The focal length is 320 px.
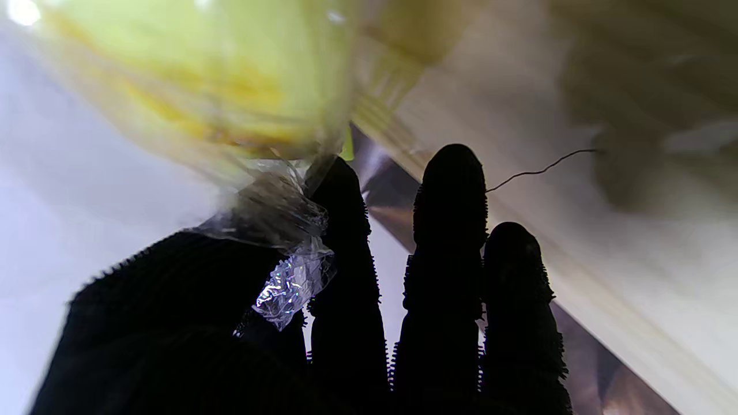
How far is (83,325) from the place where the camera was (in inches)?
1.88

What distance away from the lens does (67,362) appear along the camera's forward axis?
0.149 feet

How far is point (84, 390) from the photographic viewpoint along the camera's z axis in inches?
1.67

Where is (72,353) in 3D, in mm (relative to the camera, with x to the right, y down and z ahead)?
(-43, 20, 46)

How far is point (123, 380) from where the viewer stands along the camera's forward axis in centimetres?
4.4

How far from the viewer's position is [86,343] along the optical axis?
0.05 m

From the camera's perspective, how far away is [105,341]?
4.7 centimetres

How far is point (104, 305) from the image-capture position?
4.9cm

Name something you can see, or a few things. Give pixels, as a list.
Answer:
- bun (191,75)

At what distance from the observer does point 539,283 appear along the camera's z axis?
10.9cm
